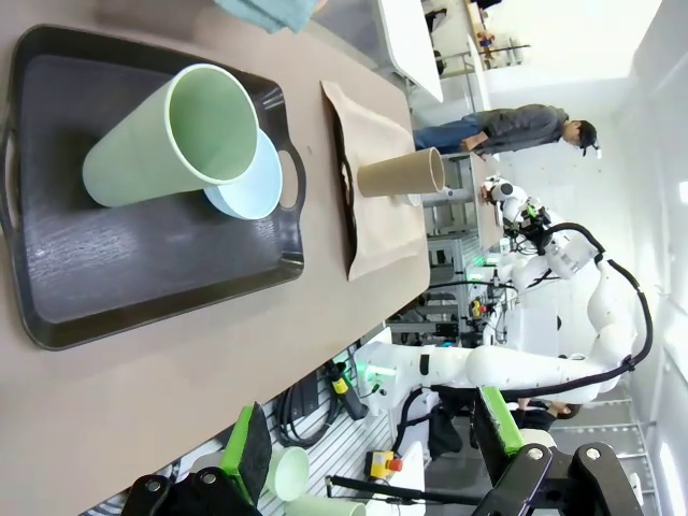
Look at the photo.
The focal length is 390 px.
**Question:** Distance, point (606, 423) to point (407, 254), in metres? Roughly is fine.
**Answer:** 4.3 meters.

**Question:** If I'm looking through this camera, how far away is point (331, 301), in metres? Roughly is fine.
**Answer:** 0.7 meters.

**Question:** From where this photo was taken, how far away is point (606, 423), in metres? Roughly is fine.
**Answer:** 3.6 meters.

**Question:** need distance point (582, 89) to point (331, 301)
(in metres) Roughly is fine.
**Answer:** 4.4 meters.

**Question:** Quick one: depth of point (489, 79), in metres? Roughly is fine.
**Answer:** 3.7 meters.

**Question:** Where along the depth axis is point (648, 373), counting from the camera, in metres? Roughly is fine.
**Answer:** 3.5 meters.

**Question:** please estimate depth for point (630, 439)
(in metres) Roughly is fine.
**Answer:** 3.2 meters.

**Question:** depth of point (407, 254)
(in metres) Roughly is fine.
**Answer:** 1.0 meters.

